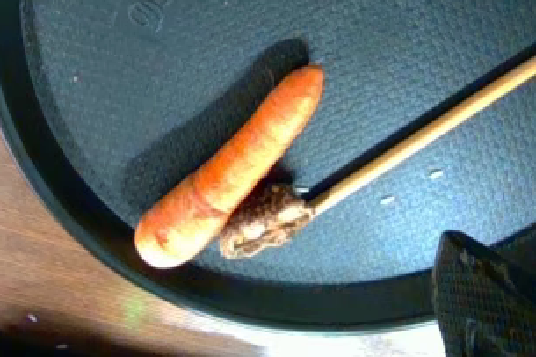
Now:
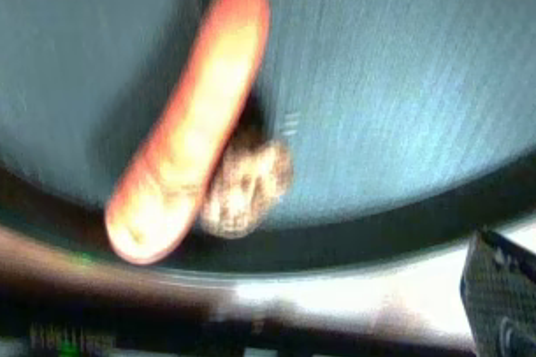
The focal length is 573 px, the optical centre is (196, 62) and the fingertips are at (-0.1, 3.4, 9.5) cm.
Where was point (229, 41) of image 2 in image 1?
[286, 107]
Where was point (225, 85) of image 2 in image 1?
[278, 141]
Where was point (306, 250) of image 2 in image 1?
[309, 310]
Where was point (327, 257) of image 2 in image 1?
[326, 319]
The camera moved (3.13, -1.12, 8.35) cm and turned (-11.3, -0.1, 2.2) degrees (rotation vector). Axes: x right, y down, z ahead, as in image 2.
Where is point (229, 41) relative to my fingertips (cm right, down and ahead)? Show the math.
Match in image 1: (286, 107)
Lens distortion: small
Without the rotation = (286, 107) rotated by (11.3, 0.1, -2.2) degrees = (287, -10)
Parallax in x = 287 - 229 = 58 px
Pixels from centre = 287 - 196 = 91 px
Depth = (focal length * move right - pixels from centre * move ahead) / parallax = (573 * 3.13 - 91 * 8.35) / 58 = (1793.49 - 759.85) / 58 = 1033.64 / 58 = 17.8 cm
Right of the camera = (x - centre x) * depth / focal length = (229 - 196) * 17.8 / 573 = 1.0 cm
Down from the camera = (y - centre y) * depth / focal length = (41 - 62) * 17.8 / 573 = -0.7 cm
Offset = (right, down, depth) - fingertips = (1.0, -0.7, 17.8) - (-0.1, 3.4, 9.5) = (1.1, -4.1, 8.3) cm
Would the fingertips close on that exact spot? no
